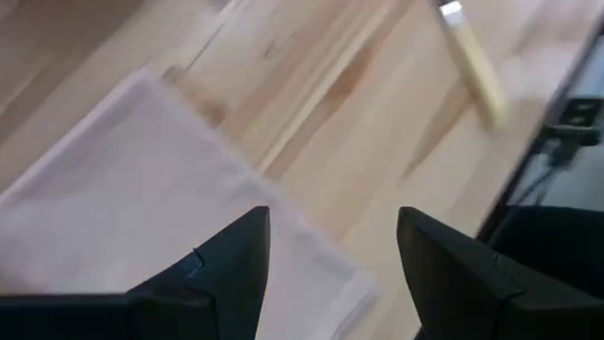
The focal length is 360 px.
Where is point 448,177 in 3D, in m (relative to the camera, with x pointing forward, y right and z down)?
(0.331, 0.135, 0.007)

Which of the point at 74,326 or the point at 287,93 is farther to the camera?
the point at 287,93

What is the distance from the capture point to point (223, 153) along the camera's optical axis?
0.229 m

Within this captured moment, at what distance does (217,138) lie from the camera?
0.740ft

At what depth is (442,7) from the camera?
0.977 ft

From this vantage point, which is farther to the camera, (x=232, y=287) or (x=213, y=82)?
(x=213, y=82)

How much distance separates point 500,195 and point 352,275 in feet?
0.637

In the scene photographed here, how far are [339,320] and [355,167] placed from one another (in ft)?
0.410

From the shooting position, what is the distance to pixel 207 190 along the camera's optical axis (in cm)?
22.7

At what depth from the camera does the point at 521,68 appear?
361mm

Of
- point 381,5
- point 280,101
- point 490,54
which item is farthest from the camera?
point 490,54

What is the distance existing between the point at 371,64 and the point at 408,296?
8.19 inches

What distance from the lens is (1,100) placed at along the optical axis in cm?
17.3

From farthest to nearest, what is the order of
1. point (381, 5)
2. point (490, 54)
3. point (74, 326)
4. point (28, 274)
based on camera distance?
point (490, 54)
point (381, 5)
point (28, 274)
point (74, 326)

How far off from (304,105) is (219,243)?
18.2 cm

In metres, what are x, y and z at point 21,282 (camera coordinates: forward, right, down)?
(0.189, -0.145, 0.058)

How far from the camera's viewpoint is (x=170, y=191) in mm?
217

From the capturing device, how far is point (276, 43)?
9.25 inches

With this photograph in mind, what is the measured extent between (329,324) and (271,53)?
8.29 inches

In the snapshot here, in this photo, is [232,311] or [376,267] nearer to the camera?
[232,311]

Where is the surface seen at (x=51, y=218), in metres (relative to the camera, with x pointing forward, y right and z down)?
(0.191, -0.132, 0.025)

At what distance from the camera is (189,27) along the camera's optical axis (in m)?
0.208

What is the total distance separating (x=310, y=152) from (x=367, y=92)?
6.6cm
